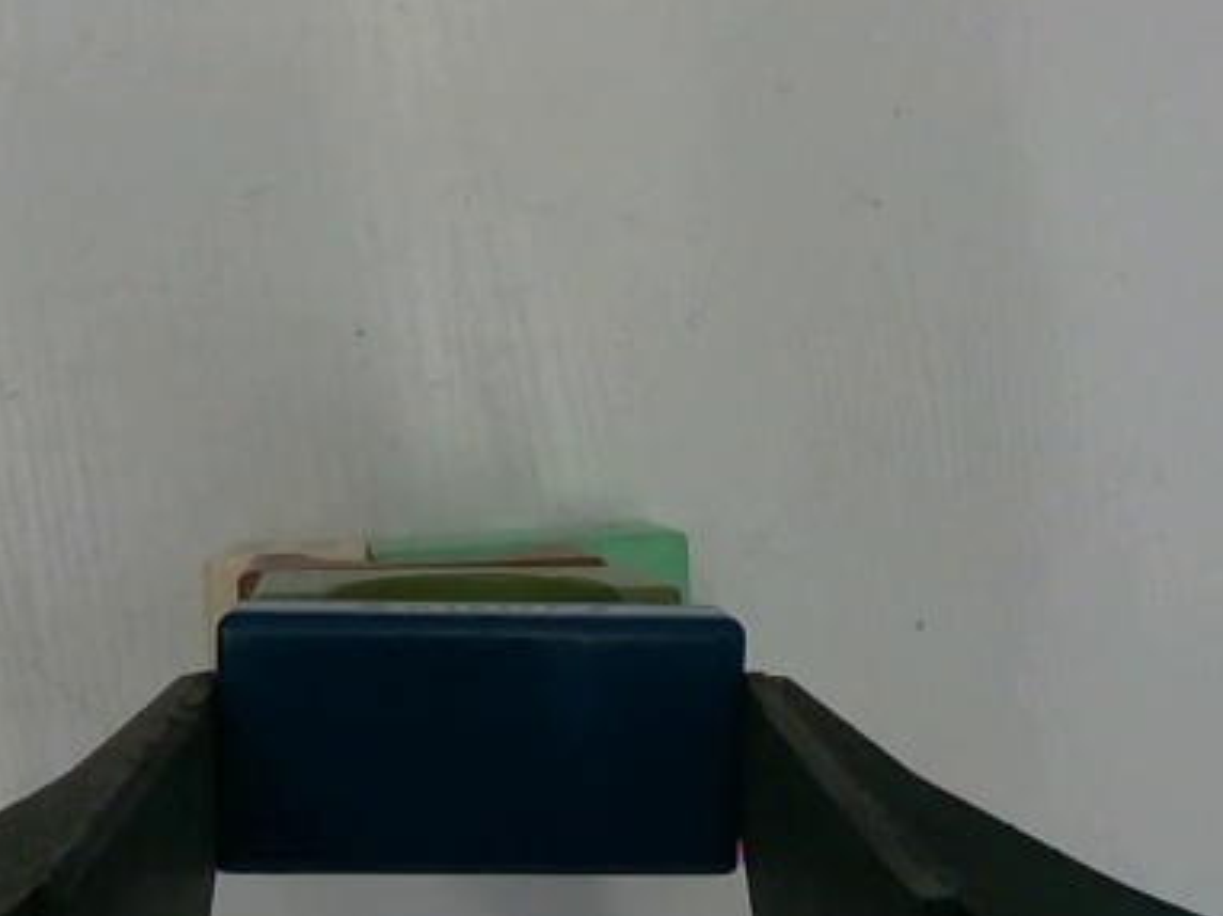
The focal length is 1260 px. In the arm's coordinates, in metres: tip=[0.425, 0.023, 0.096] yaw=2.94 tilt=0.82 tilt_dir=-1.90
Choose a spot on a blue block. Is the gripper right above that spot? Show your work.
Blue block: pixel (398, 735)
Where the gripper would land: (494, 674)
Offset right in the image ≈ -0.011 m
Offset up in the image ≈ -0.004 m
Image right, in the arm's axes = (cos(yaw), sin(yaw)) = (cos(2.94), sin(2.94)) = (-0.980, 0.200)
Image up, in the arm's axes = (-sin(yaw), cos(yaw)) = (-0.200, -0.980)
Move = offset right × image right + offset up × image up = -0.011 × (-0.980, 0.200) + (-0.004) × (-0.200, -0.980) = (0.012, 0.002) m
New position = tip + move = (0.425, 0.023) + (0.012, 0.002) = (0.437, 0.025) m
Distance to move = √(0.012² + 0.002²) = 0.012 m
Lined up (within 0.02 m)? 0.012 < 0.02, so yes
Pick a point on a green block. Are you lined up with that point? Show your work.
Green block: pixel (661, 542)
Where the gripper would land: (494, 674)
Offset right in the image ≈ 0.041 m
Offset up in the image ≈ 0.007 m
Image right, in the arm's axes = (cos(yaw), sin(yaw)) = (cos(2.94), sin(2.94)) = (-0.980, 0.200)
Image up, in the arm's axes = (-sin(yaw), cos(yaw)) = (-0.200, -0.980)
Move = offset right × image right + offset up × image up = 0.041 × (-0.980, 0.200) + 0.007 × (-0.200, -0.980) = (-0.042, 0.001) m
New position = tip + move = (0.425, 0.023) + (-0.042, 0.001) = (0.383, 0.024) m
Distance to move = √((-0.042)² + 0.001²) = 0.042 m
Lined up (within 0.02 m)? 0.042 ≥ 0.02, so no
